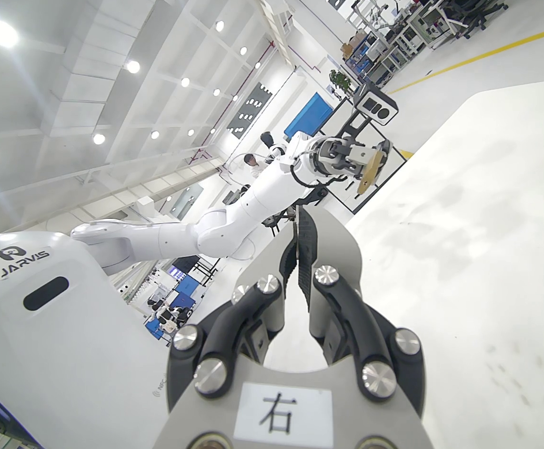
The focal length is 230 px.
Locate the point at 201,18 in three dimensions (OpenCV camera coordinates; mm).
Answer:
(-1286, -3752, 3923)

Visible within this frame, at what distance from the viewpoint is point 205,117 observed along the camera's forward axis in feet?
20.472

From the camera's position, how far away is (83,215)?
456.2 cm

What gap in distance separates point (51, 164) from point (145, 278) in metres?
2.676

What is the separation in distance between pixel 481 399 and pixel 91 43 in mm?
4423

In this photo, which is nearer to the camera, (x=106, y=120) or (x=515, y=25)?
(x=515, y=25)

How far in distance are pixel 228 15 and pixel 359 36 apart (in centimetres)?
298.9

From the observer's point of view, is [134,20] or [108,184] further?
[108,184]

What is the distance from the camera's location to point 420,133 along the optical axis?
2443 mm

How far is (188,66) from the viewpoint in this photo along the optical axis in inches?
178.27

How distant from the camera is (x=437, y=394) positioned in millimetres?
208

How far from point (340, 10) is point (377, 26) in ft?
3.901

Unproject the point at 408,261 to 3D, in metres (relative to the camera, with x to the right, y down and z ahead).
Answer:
(0.232, 0.062, 0.362)

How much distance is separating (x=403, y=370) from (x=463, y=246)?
31.5cm

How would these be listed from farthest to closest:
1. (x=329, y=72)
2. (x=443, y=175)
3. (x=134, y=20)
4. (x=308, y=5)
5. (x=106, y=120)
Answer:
(x=329, y=72) → (x=308, y=5) → (x=106, y=120) → (x=134, y=20) → (x=443, y=175)

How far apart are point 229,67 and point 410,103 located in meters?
4.453

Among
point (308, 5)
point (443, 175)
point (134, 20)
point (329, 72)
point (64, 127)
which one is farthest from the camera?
point (329, 72)

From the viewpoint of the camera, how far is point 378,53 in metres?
4.931

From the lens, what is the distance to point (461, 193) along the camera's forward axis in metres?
0.345

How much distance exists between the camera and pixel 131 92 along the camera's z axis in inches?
151.90

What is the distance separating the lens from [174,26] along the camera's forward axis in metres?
3.635

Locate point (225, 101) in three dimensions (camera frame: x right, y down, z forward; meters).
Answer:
(-1.268, -3.501, 6.350)

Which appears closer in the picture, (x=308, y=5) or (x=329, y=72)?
(x=308, y=5)
